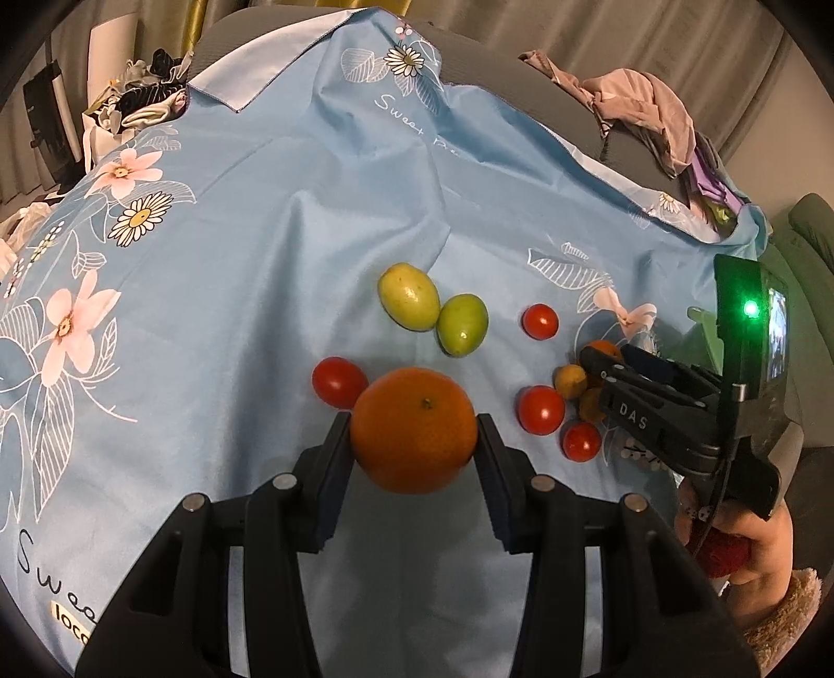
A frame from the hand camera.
Query: Two claims: the darker tomato seen at (580,441) is to the left of the brownish round fruit seen at (412,422), or the darker tomato seen at (580,441) is to the right of the brownish round fruit seen at (412,422), from the camera's view. Which direction appears in the true claim: right or left?
Result: right
Query: To keep the darker tomato seen at (580,441) from colliding with the red tomato seen at (340,382), which sideways direction in the image should it not be moved, left or right?
Result: left
